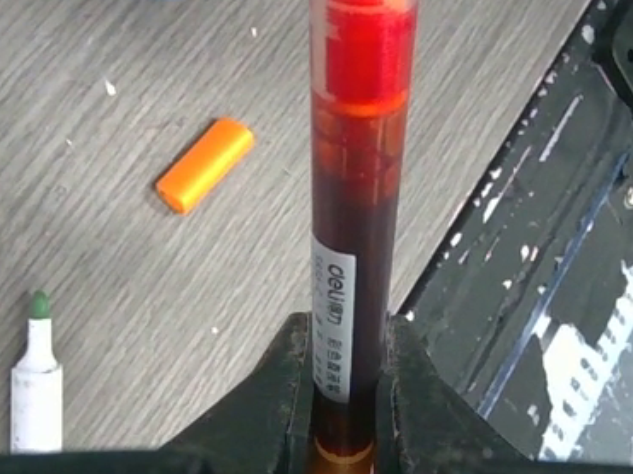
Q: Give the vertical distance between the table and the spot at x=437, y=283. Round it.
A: 0 inches.
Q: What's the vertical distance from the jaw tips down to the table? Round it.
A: 3 inches.
